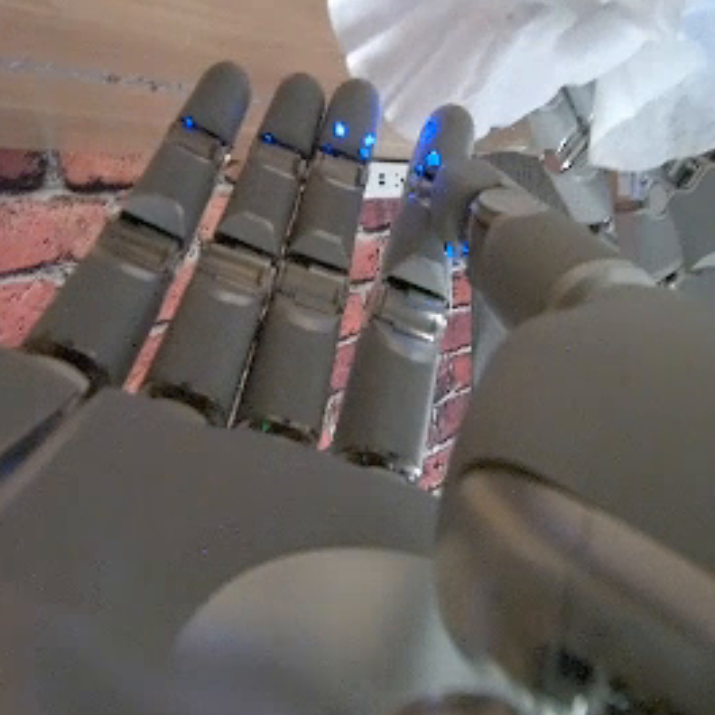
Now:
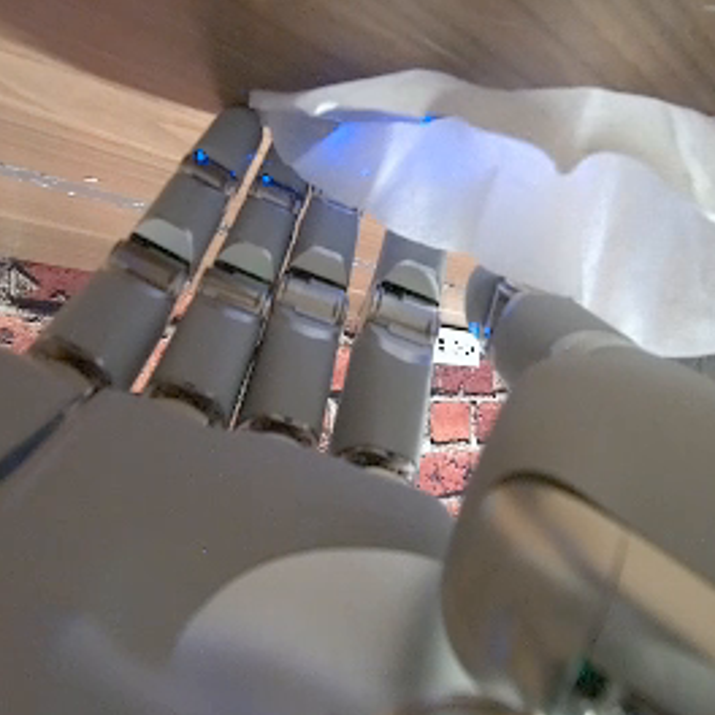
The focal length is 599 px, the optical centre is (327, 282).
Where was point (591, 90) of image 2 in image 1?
out of view
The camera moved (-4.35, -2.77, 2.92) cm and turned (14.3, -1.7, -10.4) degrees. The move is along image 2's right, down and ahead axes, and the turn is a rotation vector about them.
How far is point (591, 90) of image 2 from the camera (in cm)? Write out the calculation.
Match in image 1: out of view, so can't triangulate
Estimated depth ~ 12.1 cm
